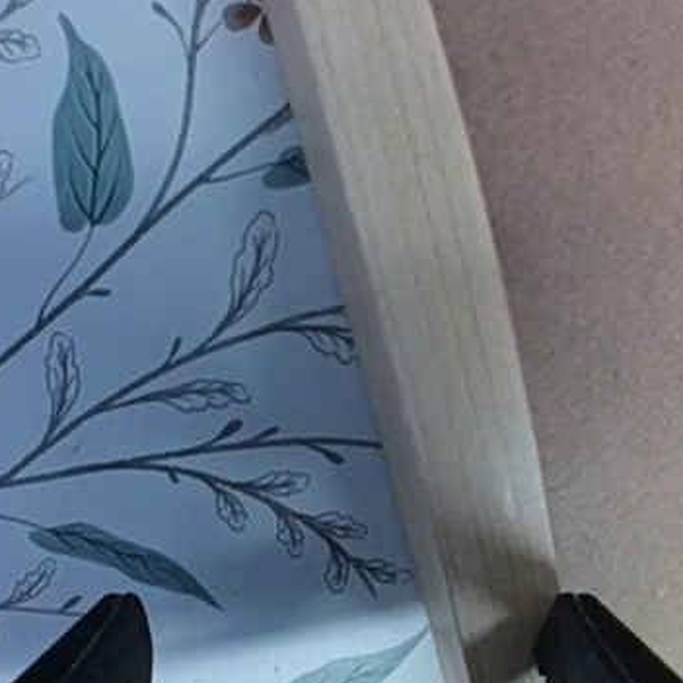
To line the hand up with the wooden strip at (380,125), how far left or right, and how far up or down? Tell me briefly.
0.004m right and 0.070m up, then it's aligned.
How far ahead along the tool axis is the wooden strip at (380,125) from the TCP? Tell me briefly.
Roughly 0.028m ahead of the tips.
